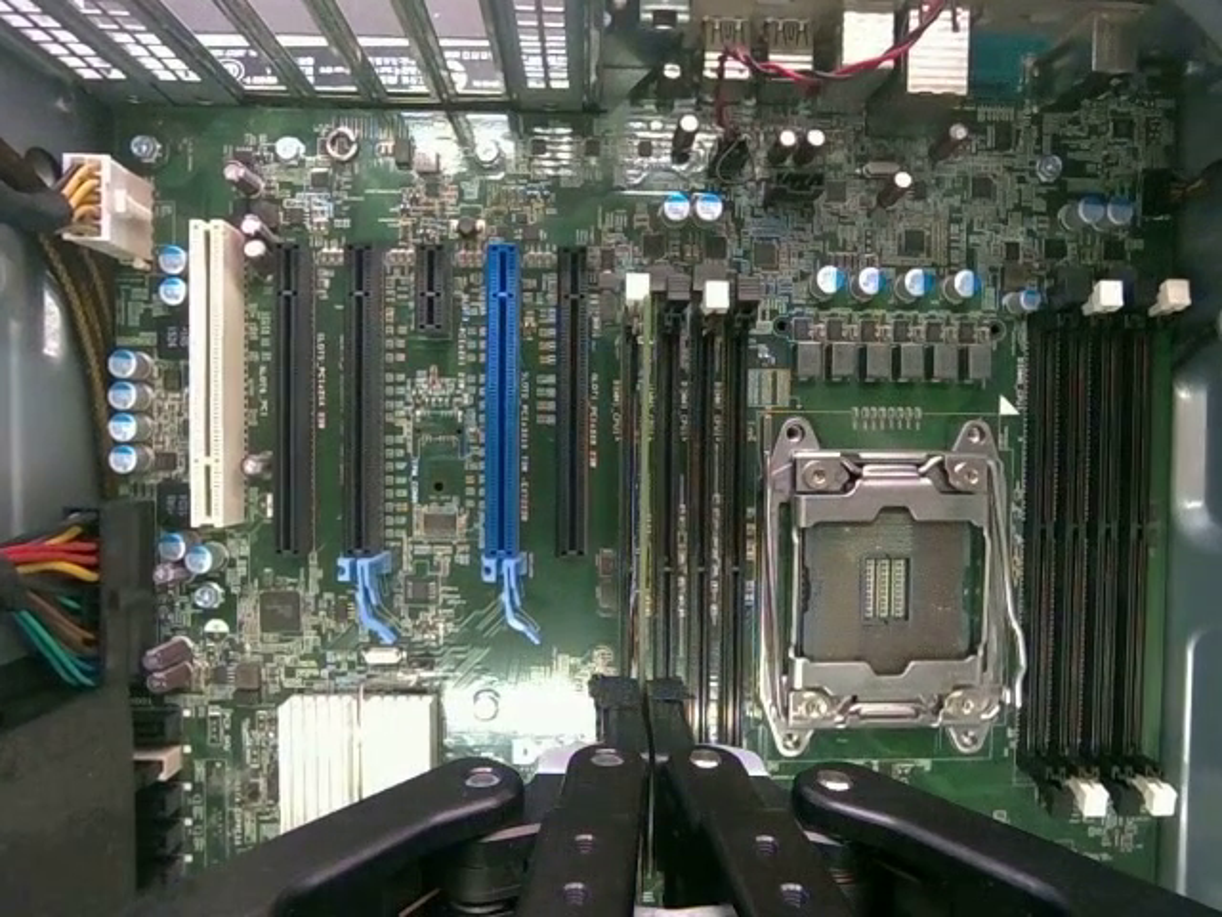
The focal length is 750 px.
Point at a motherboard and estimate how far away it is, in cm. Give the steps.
Position in the image: (770, 405)
Opposite edges: (122, 475), (1165, 483)
Span in pixels = sqrt((1165 - 122)^2 + (483 - 475)^2) = 1043 px
Physical span: about 32.0 cm
Depth = focal length * physical span / span in pixels = 750 * 32.0 / 1043 = 23.0 cm
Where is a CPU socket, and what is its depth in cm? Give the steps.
Position in the image: (888, 616)
Opposite edges: (892, 451), (892, 725)
Span in pixels = 725 - 451 = 274 px
Physical span: about 8.3 cm
Depth = focal length * physical span / span in pixels = 750 * 8.3 / 274 = 22.7 cm
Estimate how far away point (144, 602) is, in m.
0.22
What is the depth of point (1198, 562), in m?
0.23
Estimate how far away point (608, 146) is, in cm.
22.5
